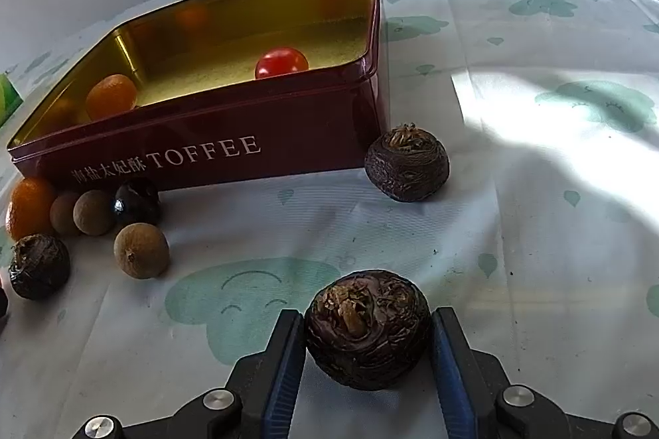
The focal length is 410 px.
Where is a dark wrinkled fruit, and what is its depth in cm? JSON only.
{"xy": [368, 321], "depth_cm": 10.7}
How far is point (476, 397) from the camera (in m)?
0.08
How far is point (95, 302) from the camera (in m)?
0.15
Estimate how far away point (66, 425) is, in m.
0.12
